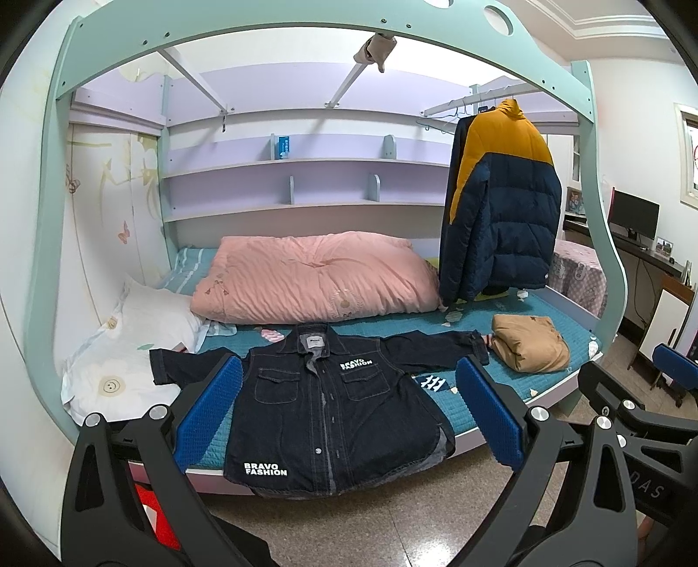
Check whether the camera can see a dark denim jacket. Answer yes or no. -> yes
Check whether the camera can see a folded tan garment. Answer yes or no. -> yes
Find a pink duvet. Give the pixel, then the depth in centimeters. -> (319, 279), 102.6 centimeters
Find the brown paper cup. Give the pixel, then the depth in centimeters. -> This image doesn't seem to have a brown paper cup in it.
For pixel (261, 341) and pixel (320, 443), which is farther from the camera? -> pixel (261, 341)
